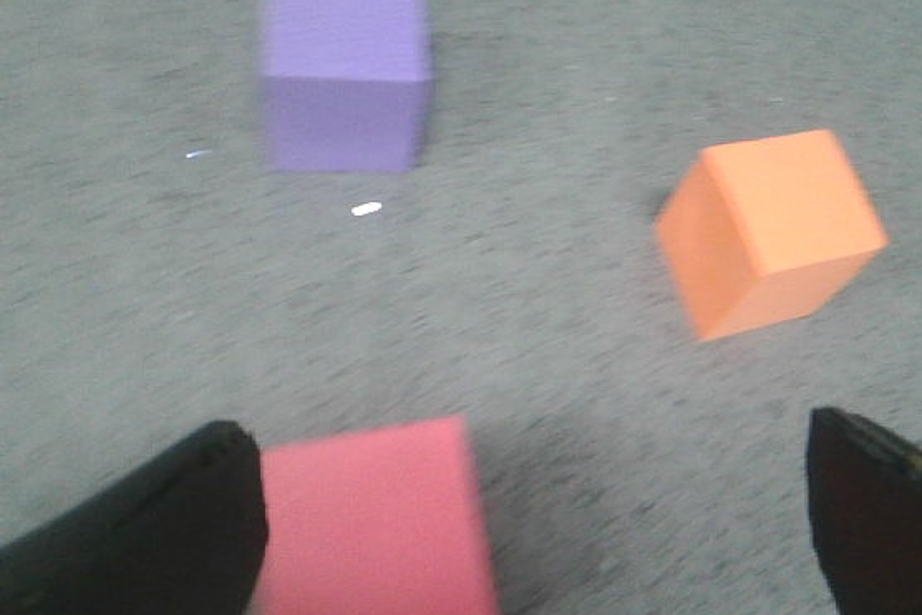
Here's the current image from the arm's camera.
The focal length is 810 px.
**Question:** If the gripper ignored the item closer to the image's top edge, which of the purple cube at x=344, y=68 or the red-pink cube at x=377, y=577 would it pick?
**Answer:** the red-pink cube

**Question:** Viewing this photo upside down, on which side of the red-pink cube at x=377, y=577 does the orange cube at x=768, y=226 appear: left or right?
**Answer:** left

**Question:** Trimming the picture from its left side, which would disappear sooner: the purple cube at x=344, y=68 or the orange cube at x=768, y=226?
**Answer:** the purple cube

